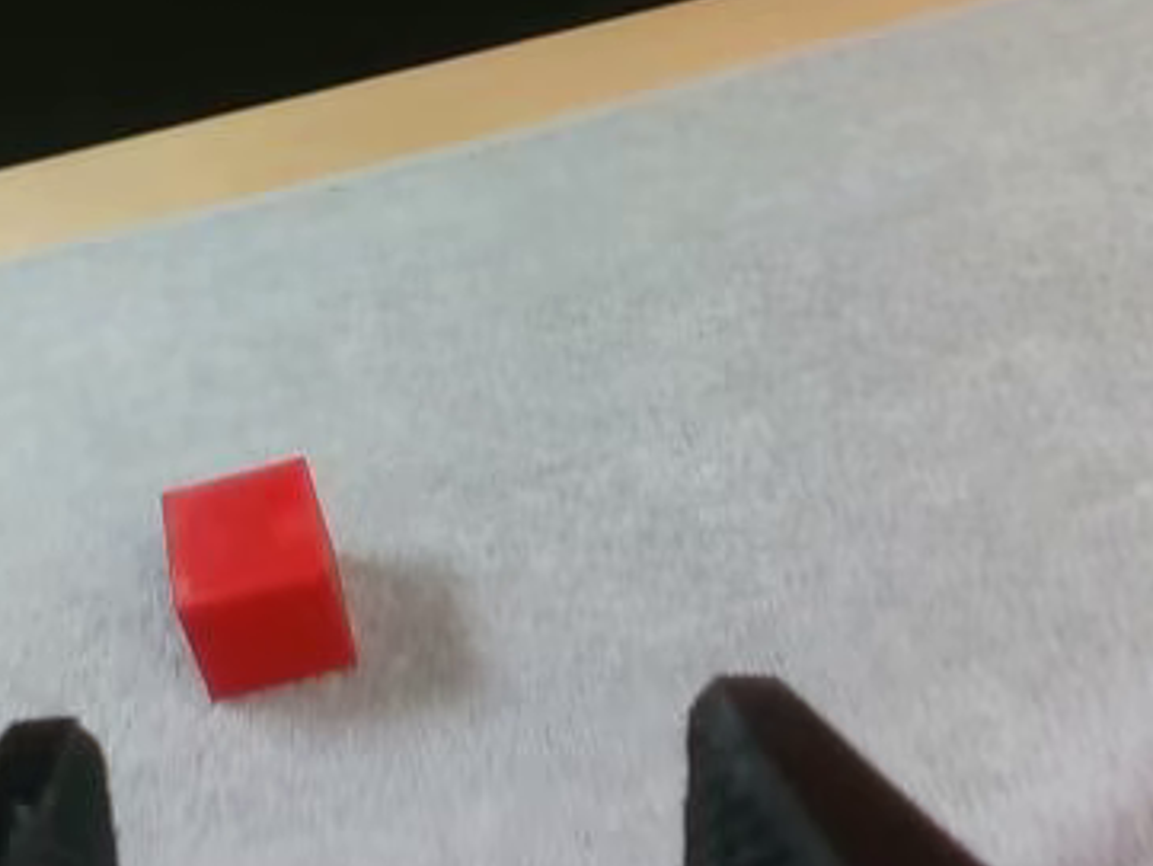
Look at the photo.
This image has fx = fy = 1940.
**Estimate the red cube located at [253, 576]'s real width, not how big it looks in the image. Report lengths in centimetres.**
approx. 4.0 cm

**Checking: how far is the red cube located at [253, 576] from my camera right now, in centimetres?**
approx. 46.0 cm

